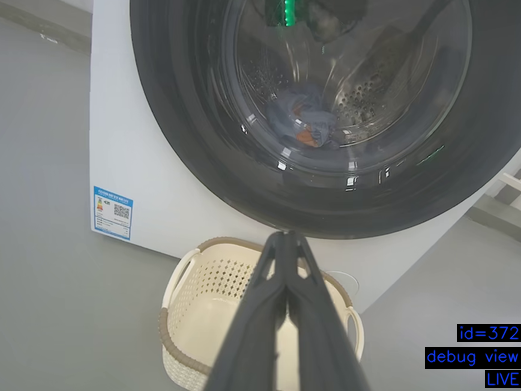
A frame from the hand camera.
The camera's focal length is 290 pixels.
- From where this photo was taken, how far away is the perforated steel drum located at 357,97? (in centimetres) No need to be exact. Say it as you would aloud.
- thirty-eight centimetres
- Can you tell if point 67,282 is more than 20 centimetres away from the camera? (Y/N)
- Y
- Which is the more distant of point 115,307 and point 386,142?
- point 115,307
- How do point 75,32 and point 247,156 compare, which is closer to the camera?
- point 247,156
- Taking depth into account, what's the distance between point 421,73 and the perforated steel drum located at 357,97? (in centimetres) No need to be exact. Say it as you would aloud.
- eight centimetres
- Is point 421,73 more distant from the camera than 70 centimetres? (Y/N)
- N
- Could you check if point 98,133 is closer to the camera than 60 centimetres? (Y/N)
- Y
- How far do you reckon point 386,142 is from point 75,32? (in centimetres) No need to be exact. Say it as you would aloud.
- one hundred twenty-five centimetres
